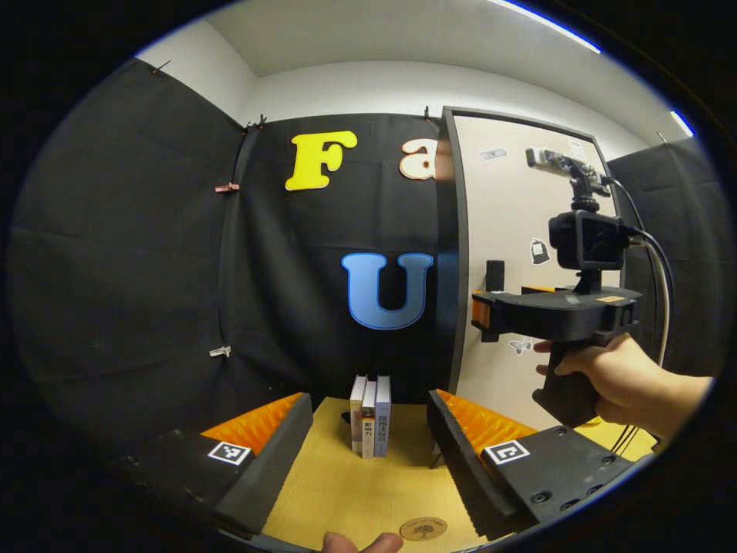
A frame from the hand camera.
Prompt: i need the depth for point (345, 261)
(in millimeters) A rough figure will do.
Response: 856 mm

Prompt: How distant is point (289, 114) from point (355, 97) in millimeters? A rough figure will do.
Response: 317 mm

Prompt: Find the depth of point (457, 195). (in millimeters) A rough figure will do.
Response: 378 mm

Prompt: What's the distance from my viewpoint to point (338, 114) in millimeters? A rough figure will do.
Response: 857 mm

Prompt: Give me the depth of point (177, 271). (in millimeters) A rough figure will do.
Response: 587 mm

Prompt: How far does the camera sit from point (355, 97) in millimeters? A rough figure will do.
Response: 862 mm

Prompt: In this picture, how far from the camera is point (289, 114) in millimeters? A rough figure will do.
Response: 865 mm

